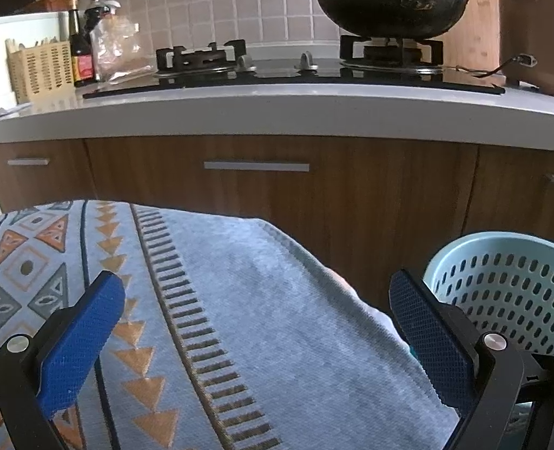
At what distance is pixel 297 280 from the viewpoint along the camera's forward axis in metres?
0.262

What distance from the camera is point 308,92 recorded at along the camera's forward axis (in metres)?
0.369

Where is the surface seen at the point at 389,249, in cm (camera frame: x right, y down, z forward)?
(16.6, 3.9, 47.2)

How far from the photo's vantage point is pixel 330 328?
0.741 ft

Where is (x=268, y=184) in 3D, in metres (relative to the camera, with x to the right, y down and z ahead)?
(-0.012, -0.055, 0.449)

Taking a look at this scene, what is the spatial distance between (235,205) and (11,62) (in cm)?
71.0

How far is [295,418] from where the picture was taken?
0.170 metres

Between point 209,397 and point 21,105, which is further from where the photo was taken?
point 21,105

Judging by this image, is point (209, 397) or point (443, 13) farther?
point (443, 13)

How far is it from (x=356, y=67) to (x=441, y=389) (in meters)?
0.598

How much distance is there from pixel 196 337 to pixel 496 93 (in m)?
0.488

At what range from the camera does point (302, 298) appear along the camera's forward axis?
0.250 meters

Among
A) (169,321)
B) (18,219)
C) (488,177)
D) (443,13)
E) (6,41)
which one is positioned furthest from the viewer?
(6,41)

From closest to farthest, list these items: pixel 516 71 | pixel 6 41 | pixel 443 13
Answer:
pixel 443 13
pixel 516 71
pixel 6 41

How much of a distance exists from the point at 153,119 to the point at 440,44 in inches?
22.71

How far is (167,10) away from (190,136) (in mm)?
716

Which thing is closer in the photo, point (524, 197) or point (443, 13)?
point (524, 197)

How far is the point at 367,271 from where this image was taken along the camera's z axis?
1.639 ft

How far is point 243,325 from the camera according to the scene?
0.757 feet

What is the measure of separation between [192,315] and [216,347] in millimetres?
35

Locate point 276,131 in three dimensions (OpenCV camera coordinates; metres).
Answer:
(0.000, -0.113, 0.393)

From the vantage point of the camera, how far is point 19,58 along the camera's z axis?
549 millimetres

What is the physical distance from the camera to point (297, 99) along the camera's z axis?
1.199 feet
